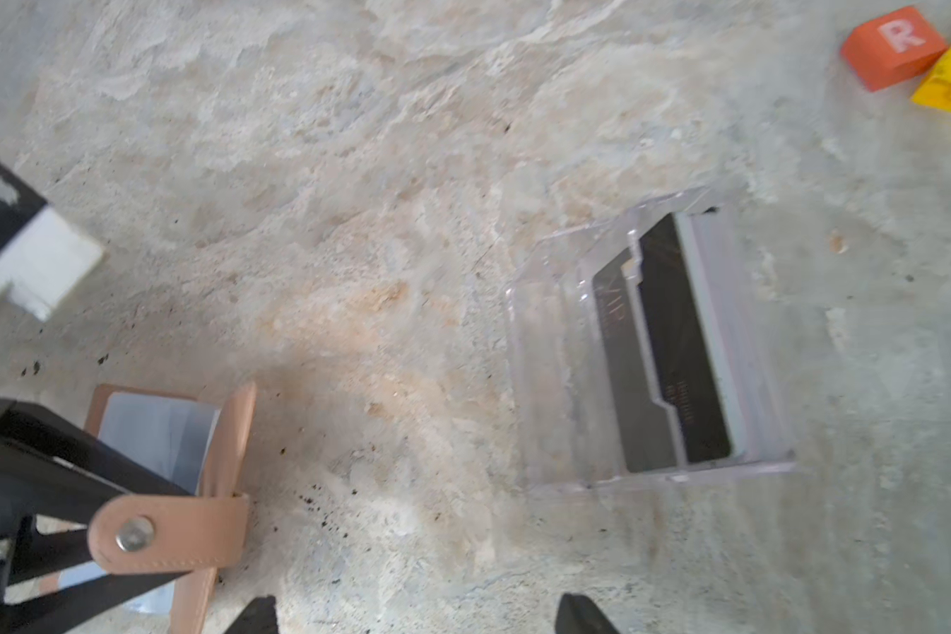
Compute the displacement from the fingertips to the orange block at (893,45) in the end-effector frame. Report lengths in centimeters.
Go 24.3 centimeters to the right, 10.8 centimeters up and 22.4 centimeters forward.
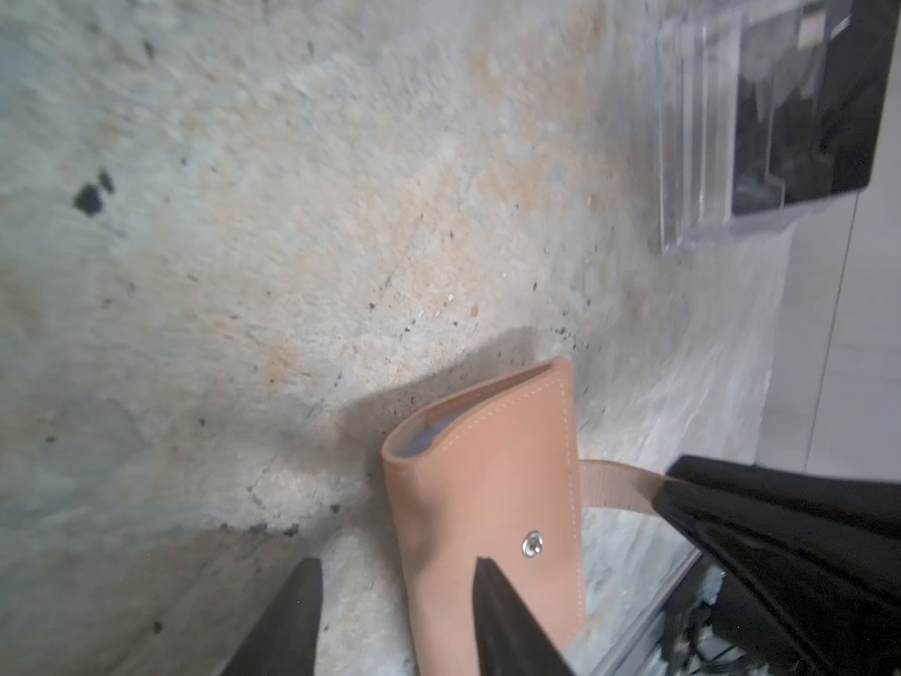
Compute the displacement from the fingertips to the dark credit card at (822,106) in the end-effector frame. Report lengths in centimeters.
Go 20.8 centimeters to the right, 10.7 centimeters up and 15.4 centimeters forward.
